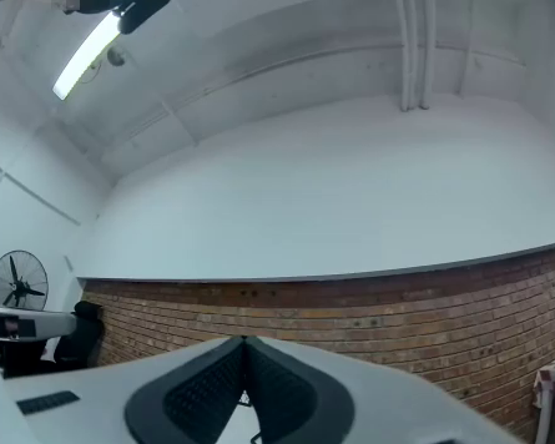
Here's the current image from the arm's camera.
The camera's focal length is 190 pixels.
Please compare the spot at column 235, row 130 and the spot at column 390, row 142 and say which is nearer to the camera. Tell me briefly.
The spot at column 390, row 142, I think.

Range to the spot at column 257, row 139? [m] Tell me briefly.
I'd say 1.72 metres.

Need depth of the spot at column 309, row 145 from the camera. [m] Tell me briefly.
Looks like 1.45 metres.

Let me know the depth of the spot at column 190, row 321. [m] Tell me briefly.
1.05 metres.

